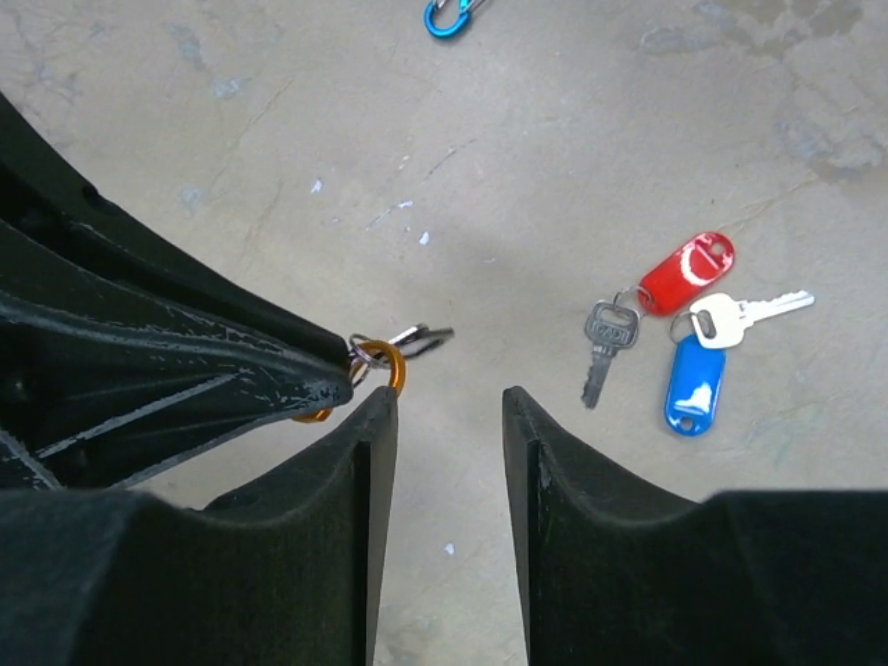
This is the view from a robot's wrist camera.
Q1. If someone pokes the left side of the blue clip at (x=441, y=33) from the camera's perspective, does it slide farther or closer with respect to the red-tagged key at (x=704, y=257)?
A1. closer

Q2. To correct an aim that landed on the white-headed key at (x=729, y=315) when the blue clip at (x=441, y=33) was the target, which way in the image should it move, right or left?
A2. left

Q3. A puck slides from the blue tag at (x=698, y=368) horizontally toward the left border of the image. Will it go over the image's central vertical line?
A3. yes

